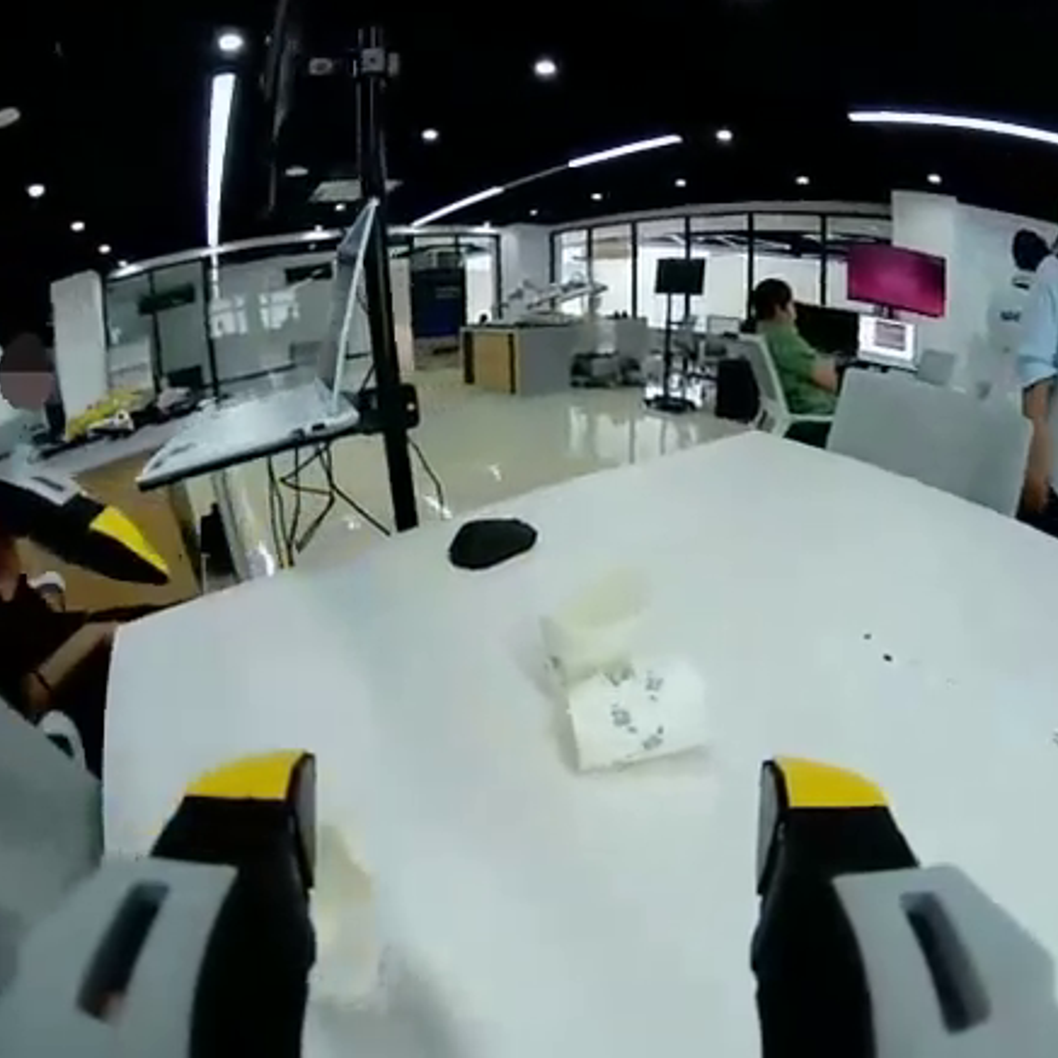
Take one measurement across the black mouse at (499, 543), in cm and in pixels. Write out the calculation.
Actual size ≈ 9.1 cm
Opposite edges: (451, 543), (533, 543)
Size in the image = 533 - 451 = 82 px
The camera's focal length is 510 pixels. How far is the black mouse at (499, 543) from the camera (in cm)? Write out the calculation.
Depth = focal length × actual size / size in the image = 510 × 9.1 / 82 = 56.6 cm
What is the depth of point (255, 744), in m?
0.30
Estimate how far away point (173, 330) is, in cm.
478.2
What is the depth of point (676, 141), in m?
3.09
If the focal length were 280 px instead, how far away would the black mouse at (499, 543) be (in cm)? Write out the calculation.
Depth = focal length × actual size / size in the image = 280 × 9.1 / 82 = 31.1 cm
